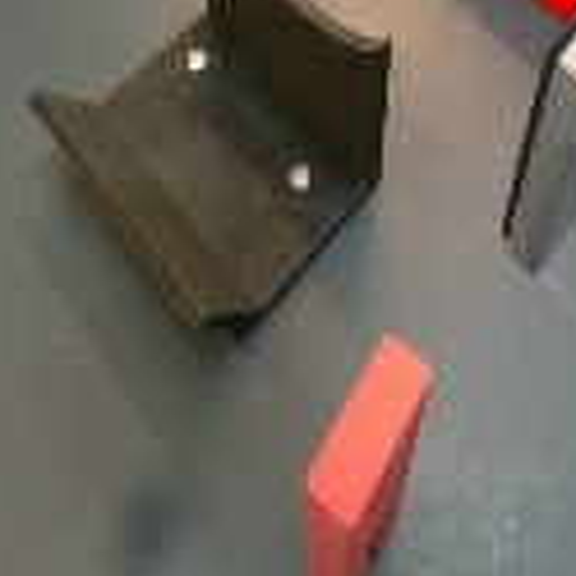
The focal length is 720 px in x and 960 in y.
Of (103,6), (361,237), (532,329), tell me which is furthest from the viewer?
(103,6)

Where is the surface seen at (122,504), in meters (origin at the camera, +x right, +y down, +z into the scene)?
(-0.064, 0.063, 0.293)

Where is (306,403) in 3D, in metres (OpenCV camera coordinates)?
(0.008, 0.035, 0.304)

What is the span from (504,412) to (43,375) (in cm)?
19.3

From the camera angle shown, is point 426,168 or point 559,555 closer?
point 559,555

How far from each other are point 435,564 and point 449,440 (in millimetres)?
37

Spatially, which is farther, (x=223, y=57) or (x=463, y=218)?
(x=223, y=57)

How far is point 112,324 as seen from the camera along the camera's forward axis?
32.1cm

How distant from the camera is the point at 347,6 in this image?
0.38m

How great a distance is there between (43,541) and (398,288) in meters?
0.16

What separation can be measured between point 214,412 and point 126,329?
0.161ft

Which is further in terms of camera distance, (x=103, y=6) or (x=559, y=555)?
(x=103, y=6)

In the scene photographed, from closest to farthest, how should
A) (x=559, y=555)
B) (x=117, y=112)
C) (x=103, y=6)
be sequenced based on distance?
(x=559, y=555)
(x=117, y=112)
(x=103, y=6)

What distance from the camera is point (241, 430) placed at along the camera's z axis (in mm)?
301

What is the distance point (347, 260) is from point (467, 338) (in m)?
0.06

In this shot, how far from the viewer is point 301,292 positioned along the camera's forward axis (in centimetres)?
32.2

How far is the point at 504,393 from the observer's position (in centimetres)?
30.1

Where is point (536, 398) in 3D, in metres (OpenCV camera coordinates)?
(0.104, 0.034, 0.299)

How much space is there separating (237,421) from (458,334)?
9.8 cm

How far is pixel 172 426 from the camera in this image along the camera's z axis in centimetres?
30.4

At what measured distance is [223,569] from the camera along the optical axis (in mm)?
283

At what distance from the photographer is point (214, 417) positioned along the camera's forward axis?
304 mm

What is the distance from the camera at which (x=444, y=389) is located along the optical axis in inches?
11.94
